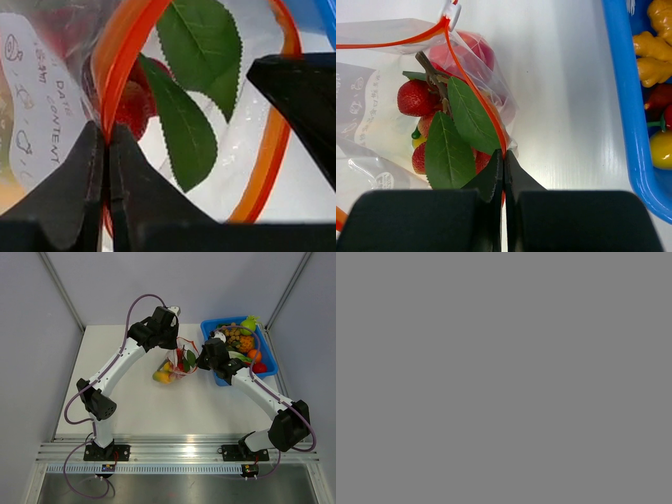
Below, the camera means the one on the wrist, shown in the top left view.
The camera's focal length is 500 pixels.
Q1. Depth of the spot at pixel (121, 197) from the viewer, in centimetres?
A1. 9.2 cm

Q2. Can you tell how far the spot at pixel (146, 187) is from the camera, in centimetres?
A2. 9.7 cm

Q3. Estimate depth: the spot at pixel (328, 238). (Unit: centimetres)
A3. 3.6 cm

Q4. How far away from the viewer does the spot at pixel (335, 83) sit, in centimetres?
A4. 21.1 cm

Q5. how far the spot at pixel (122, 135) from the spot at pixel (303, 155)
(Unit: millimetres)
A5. 378 mm

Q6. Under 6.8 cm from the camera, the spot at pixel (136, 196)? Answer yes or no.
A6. No

